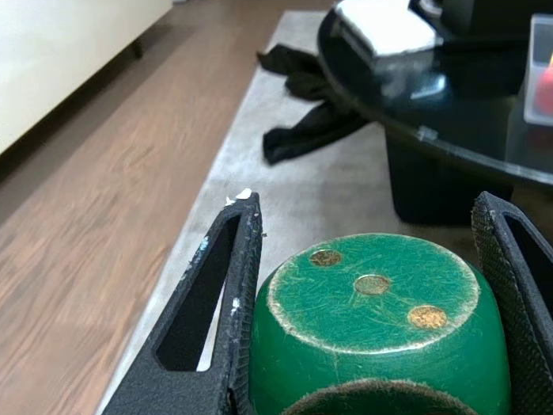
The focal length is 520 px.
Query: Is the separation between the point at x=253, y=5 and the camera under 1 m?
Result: No.
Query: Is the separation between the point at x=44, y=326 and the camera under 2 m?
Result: Yes.
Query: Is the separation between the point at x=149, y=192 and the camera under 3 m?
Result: Yes.
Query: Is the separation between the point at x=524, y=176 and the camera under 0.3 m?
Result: No.
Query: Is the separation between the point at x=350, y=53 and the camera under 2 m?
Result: Yes.
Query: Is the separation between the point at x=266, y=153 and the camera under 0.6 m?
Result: No.
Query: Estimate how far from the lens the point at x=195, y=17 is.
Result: 2.32 m.
